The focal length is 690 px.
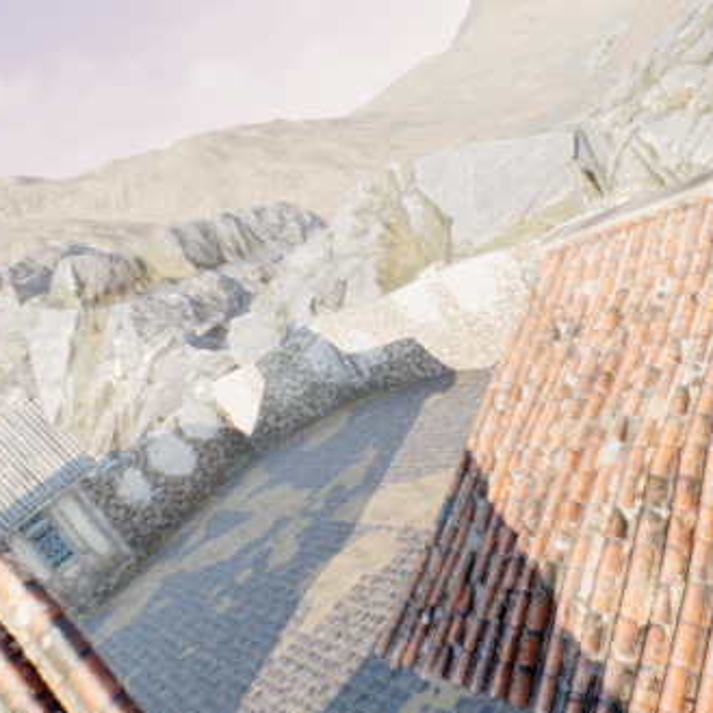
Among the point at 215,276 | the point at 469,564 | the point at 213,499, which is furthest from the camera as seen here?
the point at 215,276

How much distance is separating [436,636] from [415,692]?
17.6 feet

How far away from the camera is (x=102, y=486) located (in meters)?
23.2

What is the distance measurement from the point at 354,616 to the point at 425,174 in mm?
19757

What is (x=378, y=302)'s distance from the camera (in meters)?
21.7

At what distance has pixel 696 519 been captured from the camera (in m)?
3.84

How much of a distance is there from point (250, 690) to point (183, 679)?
2514 mm

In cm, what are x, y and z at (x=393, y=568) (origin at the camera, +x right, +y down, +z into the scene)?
(72, 387, 1291)

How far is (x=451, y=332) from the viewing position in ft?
65.6

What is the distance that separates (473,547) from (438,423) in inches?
504

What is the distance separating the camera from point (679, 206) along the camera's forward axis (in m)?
5.71

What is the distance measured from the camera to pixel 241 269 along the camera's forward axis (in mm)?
43790

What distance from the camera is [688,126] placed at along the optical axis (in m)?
13.3

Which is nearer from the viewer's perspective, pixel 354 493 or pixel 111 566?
pixel 354 493

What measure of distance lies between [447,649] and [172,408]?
29792mm

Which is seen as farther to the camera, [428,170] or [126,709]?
[428,170]

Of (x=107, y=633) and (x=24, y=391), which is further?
(x=24, y=391)

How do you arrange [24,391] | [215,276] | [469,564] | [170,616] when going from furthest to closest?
[24,391]
[215,276]
[170,616]
[469,564]

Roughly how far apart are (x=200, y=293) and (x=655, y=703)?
39.3 metres

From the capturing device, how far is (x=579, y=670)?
12.8ft

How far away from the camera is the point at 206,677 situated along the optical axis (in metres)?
13.6

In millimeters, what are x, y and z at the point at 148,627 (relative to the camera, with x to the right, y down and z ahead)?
(-5062, 6619, 17649)

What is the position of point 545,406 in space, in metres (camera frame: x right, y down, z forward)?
(1.54, 0.39, 5.57)
